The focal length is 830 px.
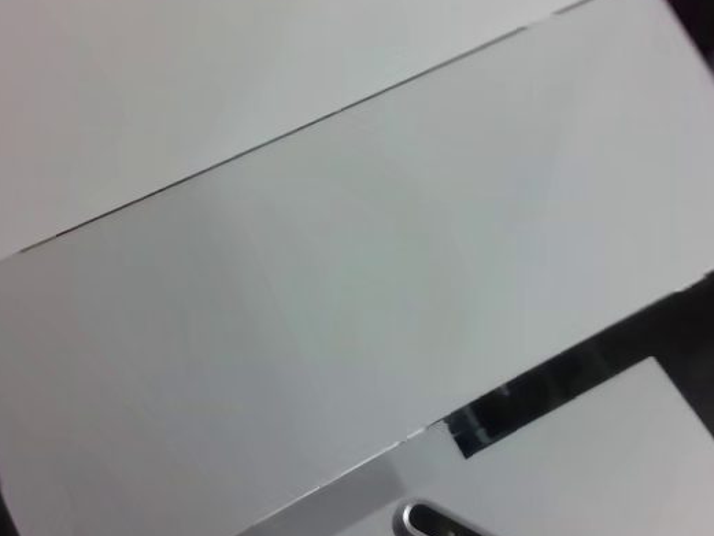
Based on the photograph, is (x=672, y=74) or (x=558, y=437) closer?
(x=672, y=74)

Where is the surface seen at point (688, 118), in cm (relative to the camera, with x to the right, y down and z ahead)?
(42.9, -19.3, 111.1)

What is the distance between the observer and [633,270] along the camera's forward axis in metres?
1.050

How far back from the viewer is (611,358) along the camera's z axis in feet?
16.344

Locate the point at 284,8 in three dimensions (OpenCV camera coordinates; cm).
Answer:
(-7.0, -25.1, 81.7)

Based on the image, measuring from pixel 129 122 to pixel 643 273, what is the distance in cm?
63.9

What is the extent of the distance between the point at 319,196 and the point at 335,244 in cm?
6.2

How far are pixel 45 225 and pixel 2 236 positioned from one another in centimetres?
4.6

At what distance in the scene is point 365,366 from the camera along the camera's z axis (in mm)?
966

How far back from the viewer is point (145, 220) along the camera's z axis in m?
0.959

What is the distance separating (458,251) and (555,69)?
280 mm

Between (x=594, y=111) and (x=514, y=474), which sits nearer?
(x=594, y=111)

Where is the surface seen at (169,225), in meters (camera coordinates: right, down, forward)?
(-0.217, -0.049, 0.963)

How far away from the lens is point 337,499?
316.5 centimetres

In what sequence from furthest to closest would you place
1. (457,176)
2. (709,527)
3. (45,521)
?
(709,527), (457,176), (45,521)

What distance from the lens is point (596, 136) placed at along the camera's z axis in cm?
108.4

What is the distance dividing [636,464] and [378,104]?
95.4cm

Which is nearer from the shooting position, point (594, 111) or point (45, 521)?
point (45, 521)

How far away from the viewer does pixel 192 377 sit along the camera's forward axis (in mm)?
927

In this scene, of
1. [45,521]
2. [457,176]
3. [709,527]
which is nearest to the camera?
[45,521]

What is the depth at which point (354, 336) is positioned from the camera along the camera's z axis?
38.29 inches

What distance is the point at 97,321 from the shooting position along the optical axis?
36.33 inches

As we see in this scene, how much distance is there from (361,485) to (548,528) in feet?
5.663
